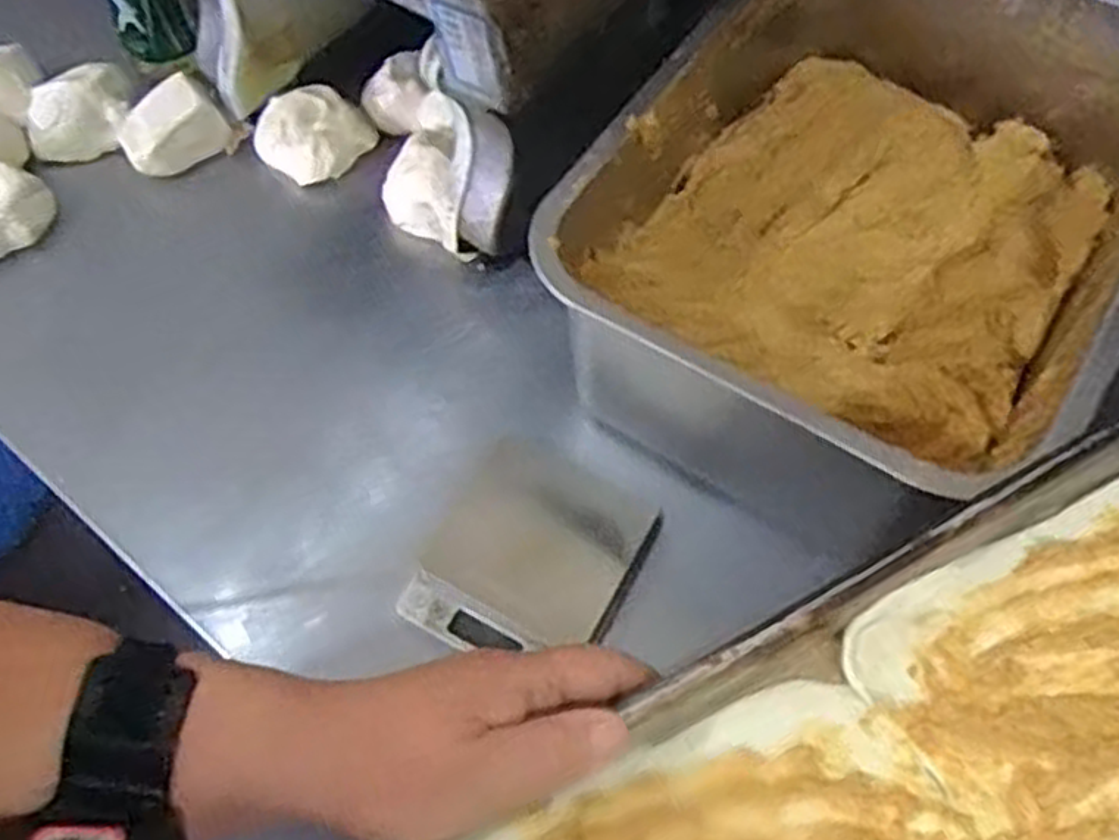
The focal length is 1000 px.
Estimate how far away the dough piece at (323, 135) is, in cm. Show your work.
Edge pixels: (272, 169), (349, 101)
True size ≈ 7.5 cm
Size in the image = √((349 - 272)² + (169 - 101)²) = 103 px
Depth = focal length · true size / size in the image = 1000 · 7.5 / 103 = 72.8 cm
